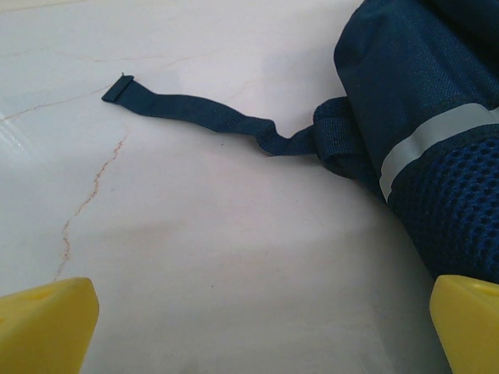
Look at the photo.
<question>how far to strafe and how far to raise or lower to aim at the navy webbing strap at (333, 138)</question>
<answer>right 3.7 centimeters, then up 1.2 centimeters</answer>
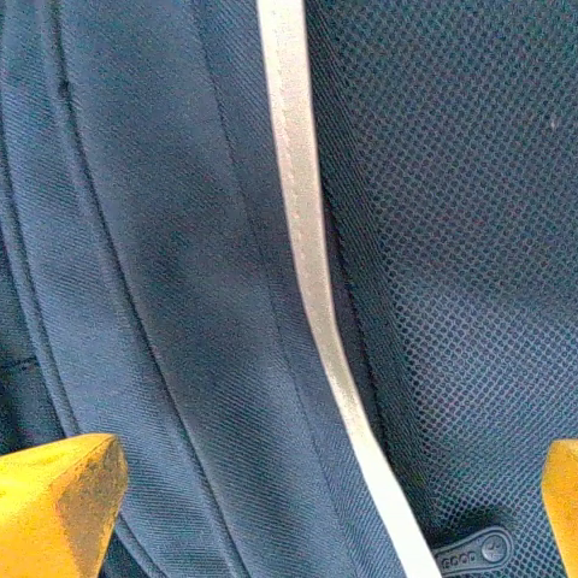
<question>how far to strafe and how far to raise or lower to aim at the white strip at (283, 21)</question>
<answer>left 1.0 centimeters, then up 7.8 centimeters</answer>
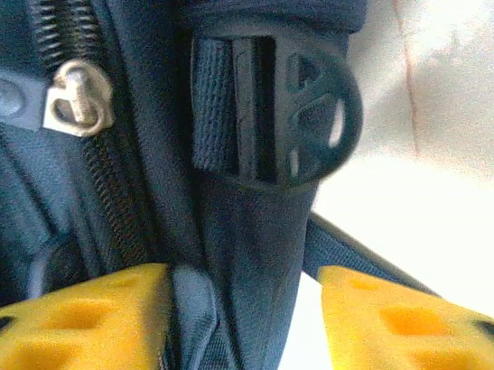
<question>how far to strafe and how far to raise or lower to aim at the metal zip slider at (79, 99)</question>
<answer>left 3.5 centimeters, then up 4.9 centimeters</answer>
